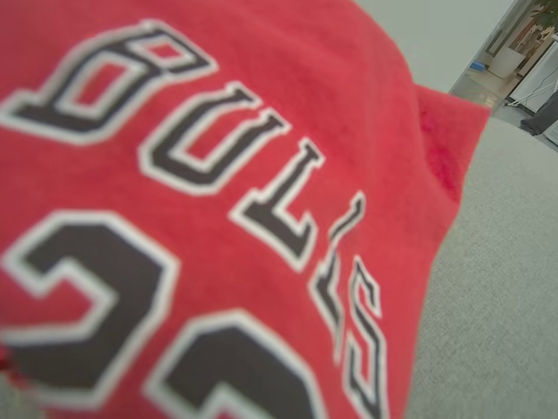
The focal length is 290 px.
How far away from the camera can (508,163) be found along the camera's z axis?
1.378 ft

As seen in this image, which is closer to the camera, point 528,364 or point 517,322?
point 528,364

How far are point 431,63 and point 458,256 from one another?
29.98 inches

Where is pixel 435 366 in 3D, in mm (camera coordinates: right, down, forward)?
(84, 84, 150)

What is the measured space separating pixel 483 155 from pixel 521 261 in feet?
0.743

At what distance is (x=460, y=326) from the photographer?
0.174m

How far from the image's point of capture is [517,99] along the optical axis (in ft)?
9.402

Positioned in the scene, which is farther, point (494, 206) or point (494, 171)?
point (494, 171)

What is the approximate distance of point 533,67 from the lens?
2622mm

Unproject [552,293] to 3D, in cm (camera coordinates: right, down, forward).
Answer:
(23.0, 7.0, 22.9)

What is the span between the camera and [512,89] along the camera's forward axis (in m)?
2.911

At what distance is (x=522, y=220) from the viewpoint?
30.1 cm

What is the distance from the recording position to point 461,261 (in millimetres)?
219

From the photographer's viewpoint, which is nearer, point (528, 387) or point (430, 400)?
point (430, 400)

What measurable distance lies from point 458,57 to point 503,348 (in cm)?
93.0

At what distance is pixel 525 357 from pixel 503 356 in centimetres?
2.0

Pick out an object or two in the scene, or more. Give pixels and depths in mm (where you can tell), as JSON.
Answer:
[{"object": "bright red jersey", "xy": [199, 203]}, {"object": "grey woven seat", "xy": [537, 280], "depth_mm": 234}]

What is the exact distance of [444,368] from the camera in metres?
0.151
